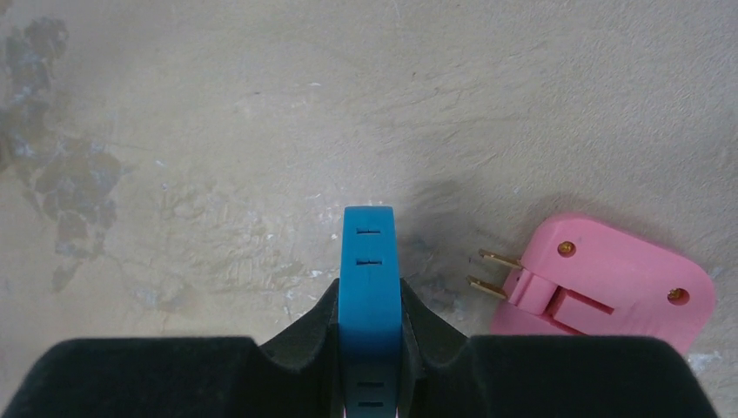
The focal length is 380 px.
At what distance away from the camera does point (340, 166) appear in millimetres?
170

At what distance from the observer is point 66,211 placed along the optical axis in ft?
0.786

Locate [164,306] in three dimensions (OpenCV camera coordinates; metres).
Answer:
(-0.125, 0.055, 0.222)

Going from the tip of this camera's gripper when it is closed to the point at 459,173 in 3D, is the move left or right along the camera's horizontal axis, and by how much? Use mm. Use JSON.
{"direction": "right", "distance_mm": 35}

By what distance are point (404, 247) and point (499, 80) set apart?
7.7cm

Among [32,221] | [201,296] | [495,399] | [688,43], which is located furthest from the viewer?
[32,221]

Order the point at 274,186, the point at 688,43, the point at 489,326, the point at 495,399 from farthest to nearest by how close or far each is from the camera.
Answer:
the point at 274,186, the point at 489,326, the point at 688,43, the point at 495,399

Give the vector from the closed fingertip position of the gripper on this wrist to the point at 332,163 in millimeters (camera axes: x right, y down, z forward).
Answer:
(-18, -49, 22)

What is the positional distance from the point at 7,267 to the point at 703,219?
40.7 cm

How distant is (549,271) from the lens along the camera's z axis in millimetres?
133

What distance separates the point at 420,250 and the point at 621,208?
7.7cm

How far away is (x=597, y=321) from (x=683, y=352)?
2.6cm

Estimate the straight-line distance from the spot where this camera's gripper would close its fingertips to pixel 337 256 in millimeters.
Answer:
34

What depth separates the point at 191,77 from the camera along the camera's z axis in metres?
0.190

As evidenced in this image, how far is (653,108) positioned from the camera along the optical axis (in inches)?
5.01

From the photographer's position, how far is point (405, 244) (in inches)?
6.49

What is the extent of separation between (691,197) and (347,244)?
0.387 feet

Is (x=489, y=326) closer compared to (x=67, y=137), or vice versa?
(x=489, y=326)

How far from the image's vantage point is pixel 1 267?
0.274 m

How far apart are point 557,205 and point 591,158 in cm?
2.0

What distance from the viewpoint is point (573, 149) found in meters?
0.137

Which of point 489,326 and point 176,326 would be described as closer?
point 489,326

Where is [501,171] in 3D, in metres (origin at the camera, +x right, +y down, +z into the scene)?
(0.049, -0.017, 0.147)

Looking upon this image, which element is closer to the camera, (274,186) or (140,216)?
(274,186)

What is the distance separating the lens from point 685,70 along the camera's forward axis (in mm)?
123

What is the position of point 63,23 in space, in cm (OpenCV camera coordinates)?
(-18.0, -11.0, 21.5)

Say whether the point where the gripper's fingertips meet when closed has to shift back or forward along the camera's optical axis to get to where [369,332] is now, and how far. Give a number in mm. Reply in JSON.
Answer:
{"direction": "back", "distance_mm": 56}
